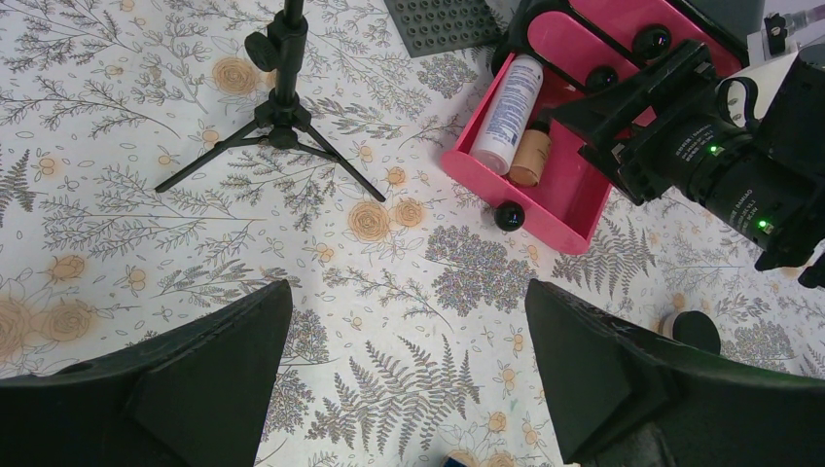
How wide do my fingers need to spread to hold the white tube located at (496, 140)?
3.9 cm

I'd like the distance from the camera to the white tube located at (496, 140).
40.5 cm

